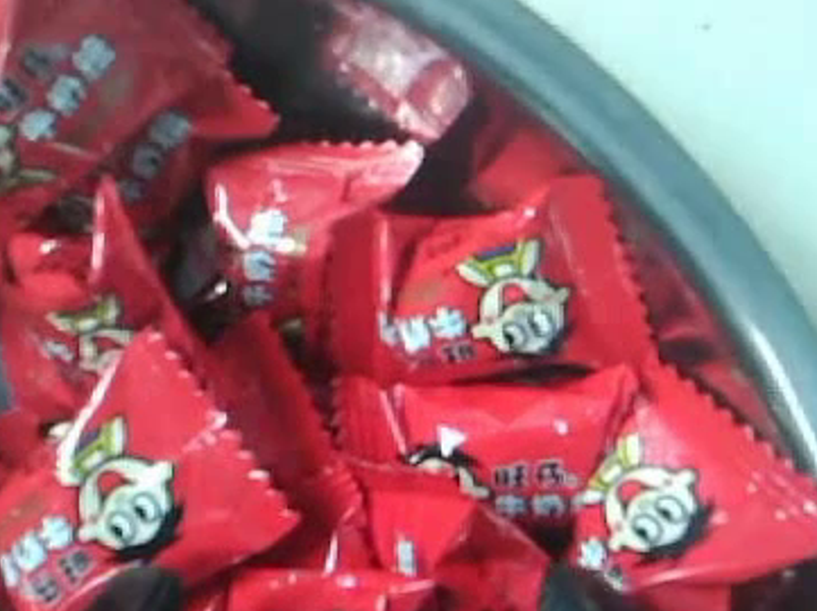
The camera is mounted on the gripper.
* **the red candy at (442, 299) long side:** 38 mm
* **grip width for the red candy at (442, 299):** 20 mm
